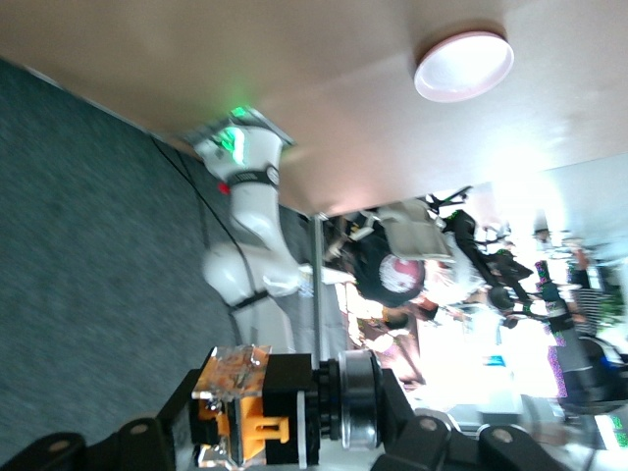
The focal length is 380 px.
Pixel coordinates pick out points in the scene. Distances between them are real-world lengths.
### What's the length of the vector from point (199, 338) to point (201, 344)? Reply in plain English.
Just about 2.0 cm.

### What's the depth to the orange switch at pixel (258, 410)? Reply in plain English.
I'd say 12.8 cm.

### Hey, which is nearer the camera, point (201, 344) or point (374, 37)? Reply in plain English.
Pretty sure it's point (374, 37).

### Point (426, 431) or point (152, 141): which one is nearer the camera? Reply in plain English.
Point (426, 431) is in front.

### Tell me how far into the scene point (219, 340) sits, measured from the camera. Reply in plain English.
Close to 110.6 cm.

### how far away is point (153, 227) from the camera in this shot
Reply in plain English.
About 96.0 cm.

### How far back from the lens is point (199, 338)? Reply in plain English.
It's roughly 104.0 cm from the lens.

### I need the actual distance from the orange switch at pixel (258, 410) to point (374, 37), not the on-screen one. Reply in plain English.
I get 70.1 cm.

